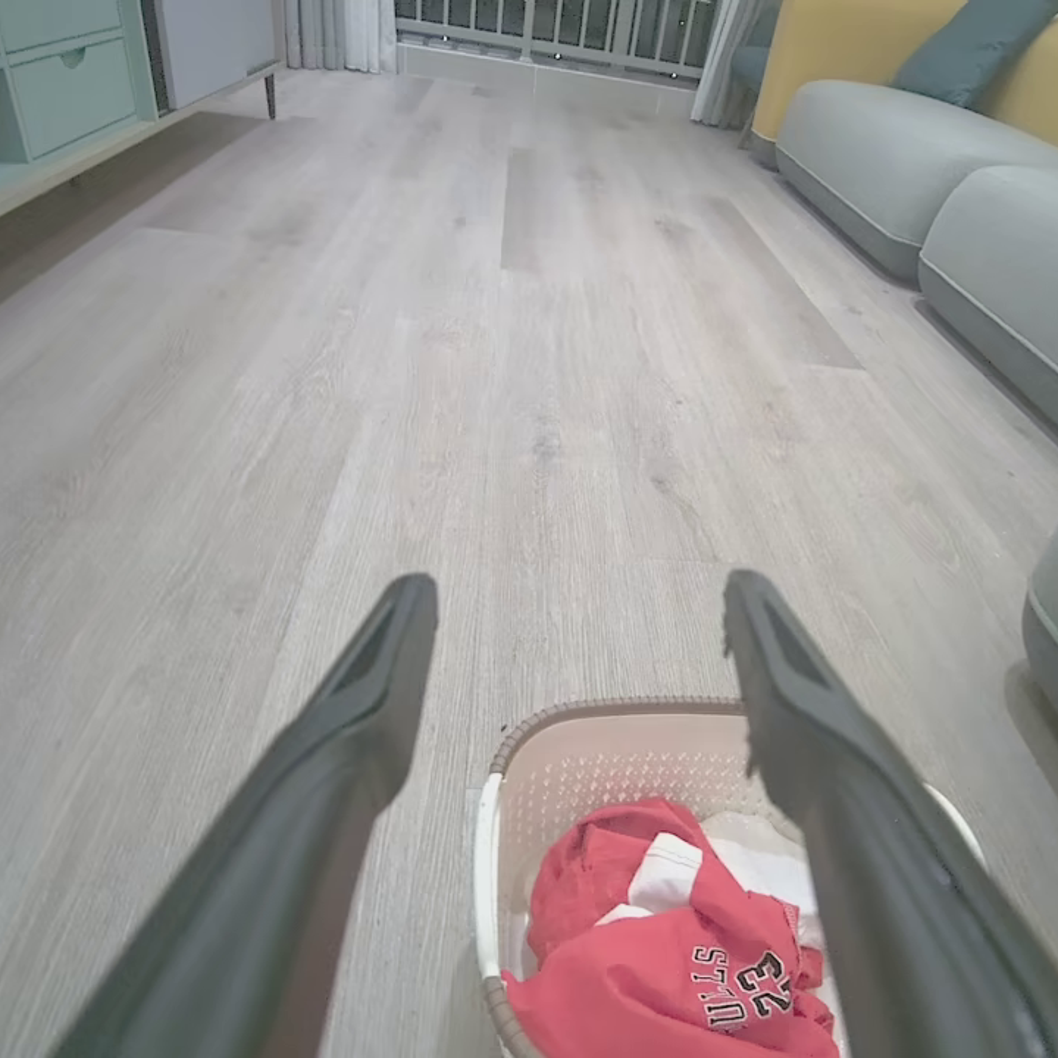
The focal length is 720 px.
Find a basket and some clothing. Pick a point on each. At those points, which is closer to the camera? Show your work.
Basket: at (597, 754), depth ≈ 52.8 cm
Clothing: at (682, 974), depth ≈ 41.0 cm
Depths: 41.0 < 52.8
Closer: clothing
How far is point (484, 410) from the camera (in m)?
1.12
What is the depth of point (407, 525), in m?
0.88
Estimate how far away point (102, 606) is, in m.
0.71
